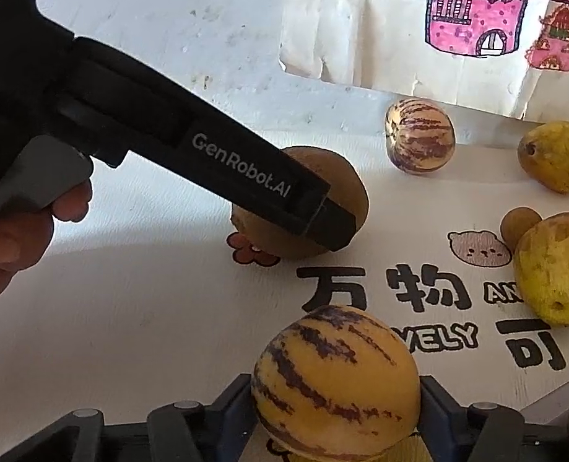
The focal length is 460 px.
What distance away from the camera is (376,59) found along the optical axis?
11.97 inches

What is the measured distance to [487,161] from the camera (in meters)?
0.34

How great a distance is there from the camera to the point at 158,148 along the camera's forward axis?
11.1cm

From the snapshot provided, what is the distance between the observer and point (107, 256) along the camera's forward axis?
23.0 cm

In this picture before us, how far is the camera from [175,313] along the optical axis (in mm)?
202

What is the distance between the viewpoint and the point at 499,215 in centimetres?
28.1

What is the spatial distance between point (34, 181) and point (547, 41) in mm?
344

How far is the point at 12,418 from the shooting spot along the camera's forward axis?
0.15 meters

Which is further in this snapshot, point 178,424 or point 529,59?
point 529,59

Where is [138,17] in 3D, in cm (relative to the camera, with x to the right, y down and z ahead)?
(-10.5, -15.1, 29.3)

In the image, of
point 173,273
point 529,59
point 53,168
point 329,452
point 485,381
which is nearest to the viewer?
point 329,452

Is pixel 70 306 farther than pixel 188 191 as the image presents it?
No

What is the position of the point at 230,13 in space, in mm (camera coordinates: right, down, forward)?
(-40, -151, 296)

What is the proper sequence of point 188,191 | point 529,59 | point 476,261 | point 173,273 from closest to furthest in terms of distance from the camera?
point 173,273 → point 476,261 → point 188,191 → point 529,59

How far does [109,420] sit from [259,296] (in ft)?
0.29

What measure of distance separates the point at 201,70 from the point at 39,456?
29.5 centimetres

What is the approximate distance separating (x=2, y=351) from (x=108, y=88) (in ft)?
0.47

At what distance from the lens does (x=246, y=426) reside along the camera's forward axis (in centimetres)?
11.6

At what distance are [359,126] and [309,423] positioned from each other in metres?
0.28

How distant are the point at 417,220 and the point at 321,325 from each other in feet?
0.55

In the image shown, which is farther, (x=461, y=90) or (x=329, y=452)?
(x=461, y=90)

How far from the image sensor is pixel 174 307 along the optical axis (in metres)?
0.20

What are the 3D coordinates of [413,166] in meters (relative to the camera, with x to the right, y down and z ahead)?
(0.086, -0.044, 0.300)
